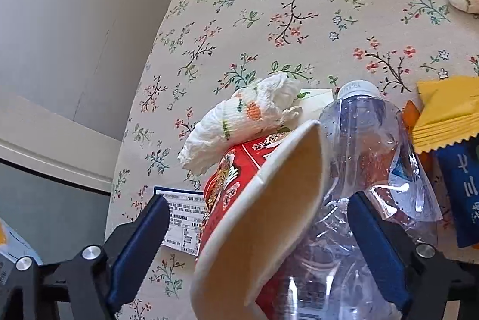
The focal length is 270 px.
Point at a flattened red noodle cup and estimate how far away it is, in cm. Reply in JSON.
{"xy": [259, 223], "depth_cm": 9.5}
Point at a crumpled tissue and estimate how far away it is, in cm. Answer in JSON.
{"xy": [246, 114], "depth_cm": 15.8}
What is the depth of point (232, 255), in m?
0.091
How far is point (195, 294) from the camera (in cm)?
8.6
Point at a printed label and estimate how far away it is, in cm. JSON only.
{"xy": [184, 223], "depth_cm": 21.6}
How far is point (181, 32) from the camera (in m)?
0.356
